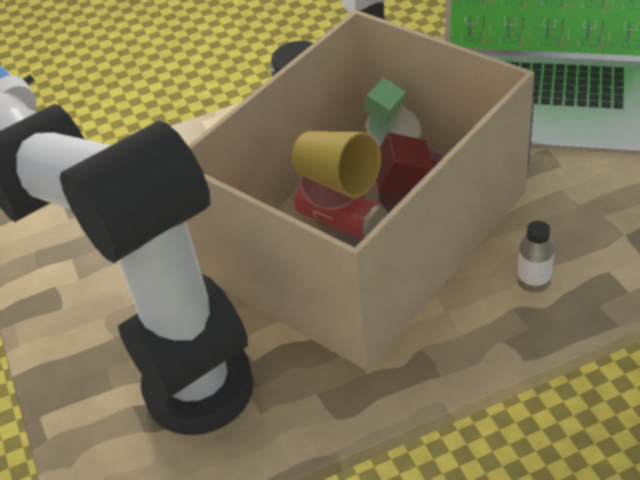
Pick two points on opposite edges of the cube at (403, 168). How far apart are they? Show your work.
True size ≈ 8.2 cm
Edges: (399, 194), (410, 137)
Apparent size = √((410 - 399)² + (194 - 137)²) = 58 px
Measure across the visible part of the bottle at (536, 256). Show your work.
True size ≈ 4.4 cm
Edges: (519, 255), (552, 258)
Apparent size = √((552 - 519)² + (258 - 255)²) = 33 px
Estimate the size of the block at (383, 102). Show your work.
True size ≈ 5.5 cm
Edges: (374, 116), (395, 85)
Apparent size = √((395 - 374)² + (116 - 85)²) = 37 px
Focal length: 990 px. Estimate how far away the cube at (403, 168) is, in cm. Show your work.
Depth = focal length · true size / apparent size = 990 · 8.2 / 58 = 140.0 cm
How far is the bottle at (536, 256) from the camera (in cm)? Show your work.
Depth = focal length · true size / apparent size = 990 · 4.4 / 33 = 132.0 cm
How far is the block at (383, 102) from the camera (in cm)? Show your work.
Depth = focal length · true size / apparent size = 990 · 5.5 / 37 = 147.2 cm
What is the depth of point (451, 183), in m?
1.259
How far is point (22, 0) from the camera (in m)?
3.608
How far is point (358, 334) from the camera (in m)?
1.239
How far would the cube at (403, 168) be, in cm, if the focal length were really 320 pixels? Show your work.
Depth = focal length · true size / apparent size = 320 · 8.2 / 58 = 45.2 cm
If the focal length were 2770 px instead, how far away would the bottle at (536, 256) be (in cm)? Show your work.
Depth = focal length · true size / apparent size = 2770 · 4.4 / 33 = 369.3 cm
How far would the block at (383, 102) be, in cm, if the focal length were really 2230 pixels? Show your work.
Depth = focal length · true size / apparent size = 2230 · 5.5 / 37 = 331.5 cm
